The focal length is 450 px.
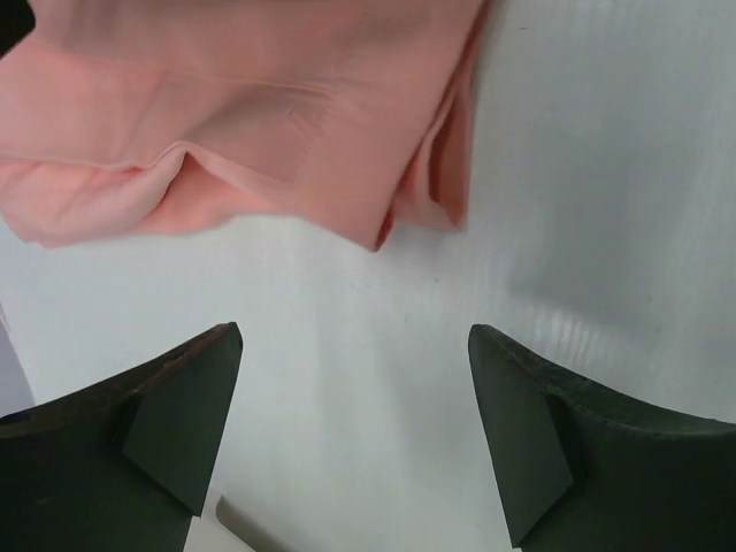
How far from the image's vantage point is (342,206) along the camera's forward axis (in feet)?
0.525

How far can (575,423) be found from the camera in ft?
0.245

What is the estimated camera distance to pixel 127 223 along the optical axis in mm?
272

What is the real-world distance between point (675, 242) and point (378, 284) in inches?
4.39

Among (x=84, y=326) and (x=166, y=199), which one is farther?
(x=84, y=326)

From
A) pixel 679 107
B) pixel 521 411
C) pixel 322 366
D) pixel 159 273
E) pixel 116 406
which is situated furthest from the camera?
pixel 159 273

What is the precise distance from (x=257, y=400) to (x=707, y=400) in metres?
0.234

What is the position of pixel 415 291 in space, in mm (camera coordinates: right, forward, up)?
(19, 190, -4)

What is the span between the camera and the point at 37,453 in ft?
0.198

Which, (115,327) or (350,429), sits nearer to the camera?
(350,429)

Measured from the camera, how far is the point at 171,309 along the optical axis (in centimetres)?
31.1

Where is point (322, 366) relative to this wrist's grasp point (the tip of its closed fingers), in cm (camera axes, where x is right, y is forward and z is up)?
(-2.0, 9.1, -2.8)

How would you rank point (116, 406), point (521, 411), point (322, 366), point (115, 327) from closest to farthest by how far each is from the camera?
point (116, 406) < point (521, 411) < point (322, 366) < point (115, 327)

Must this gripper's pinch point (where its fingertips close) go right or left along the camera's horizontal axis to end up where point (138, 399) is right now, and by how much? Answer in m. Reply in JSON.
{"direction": "left", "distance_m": 0.039}

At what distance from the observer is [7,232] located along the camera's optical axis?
44.5cm

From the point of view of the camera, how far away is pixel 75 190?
284 millimetres

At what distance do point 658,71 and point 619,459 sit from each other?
11.2 cm

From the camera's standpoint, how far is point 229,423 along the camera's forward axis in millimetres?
316

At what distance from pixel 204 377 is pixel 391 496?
0.161 metres

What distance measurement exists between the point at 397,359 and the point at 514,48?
133 mm

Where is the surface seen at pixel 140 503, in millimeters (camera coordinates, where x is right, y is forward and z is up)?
(-45, 87, -43)

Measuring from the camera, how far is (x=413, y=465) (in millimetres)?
224

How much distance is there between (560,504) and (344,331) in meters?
0.150

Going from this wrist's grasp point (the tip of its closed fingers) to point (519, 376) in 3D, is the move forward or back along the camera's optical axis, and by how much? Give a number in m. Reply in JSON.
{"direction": "back", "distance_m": 0.048}

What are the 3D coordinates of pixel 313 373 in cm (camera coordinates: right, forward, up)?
(-3.2, 24.6, -5.0)

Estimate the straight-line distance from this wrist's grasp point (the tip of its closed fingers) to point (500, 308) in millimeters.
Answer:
59

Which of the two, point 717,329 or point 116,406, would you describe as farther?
point 717,329
